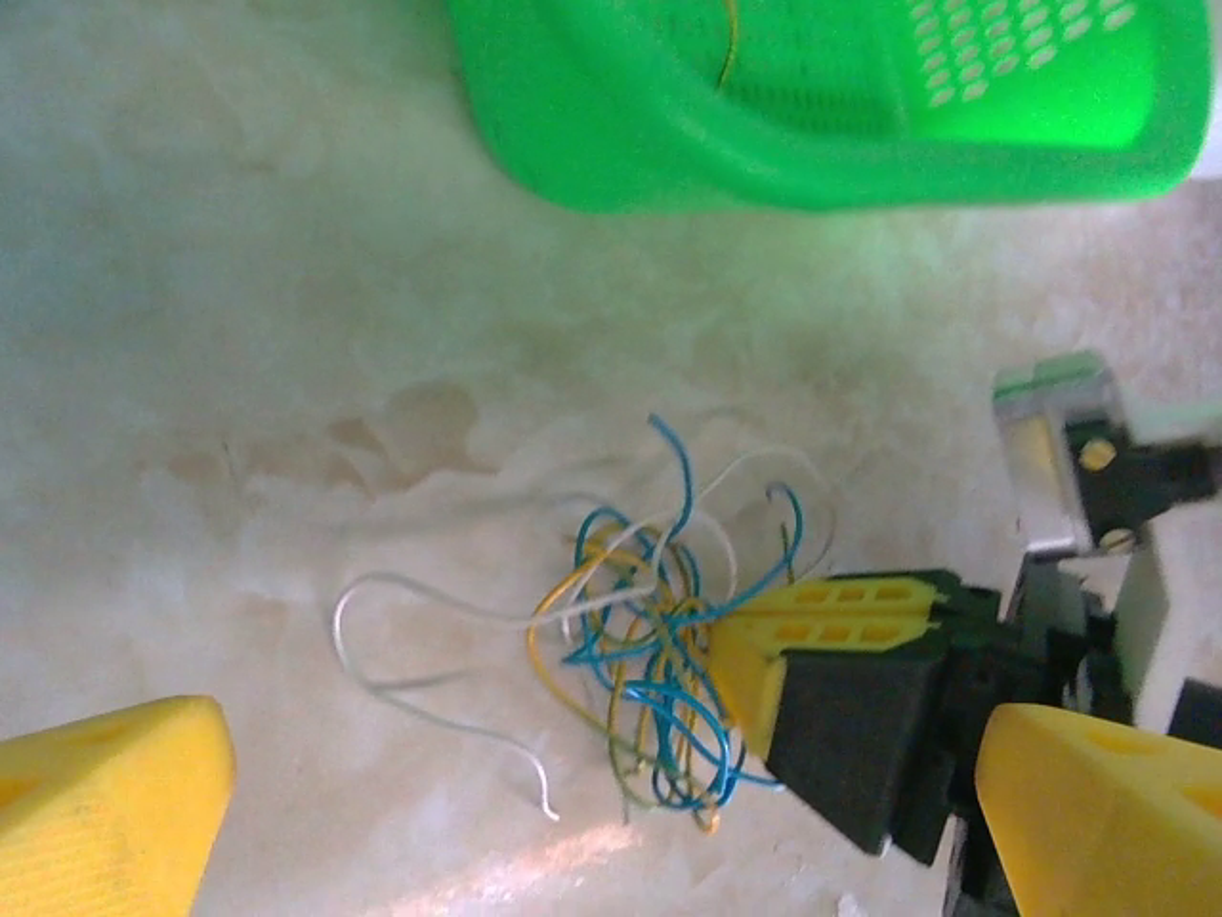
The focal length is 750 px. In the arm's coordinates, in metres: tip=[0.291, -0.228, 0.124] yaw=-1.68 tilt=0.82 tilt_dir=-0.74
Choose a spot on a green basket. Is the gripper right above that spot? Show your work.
Green basket: at (850, 104)
Spot straight below the gripper: (367, 669)
Gap right in the picture ≈ 0.170 m
Gap up in the picture ≈ 0.212 m
Picture right, in the arm's axes = (cos(yaw), sin(yaw)) = (cos(-1.68), sin(-1.68)) = (-0.109, -0.994)
Picture up, in the arm's axes = (-sin(yaw), cos(yaw)) = (0.994, -0.109)
Move = gap right × picture right + gap up × picture up = 0.170 × (-0.109, -0.994) + 0.212 × (0.994, -0.109) = (0.192, -0.192) m
Goal = tip + move = (0.291, -0.228) + (0.192, -0.192) = (0.483, -0.420) m
Distance to move = √(0.192² + (-0.192)²) = 0.272 m
Lined up (within 0.02 m)? 0.272 ≥ 0.02, so no
